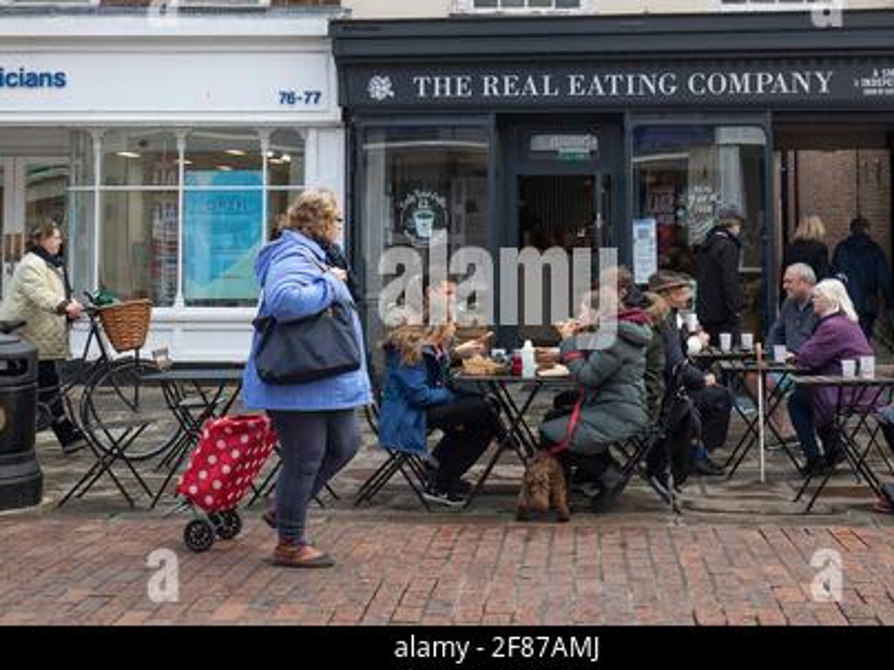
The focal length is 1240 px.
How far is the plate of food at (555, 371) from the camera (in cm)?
716.0
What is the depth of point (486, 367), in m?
7.285
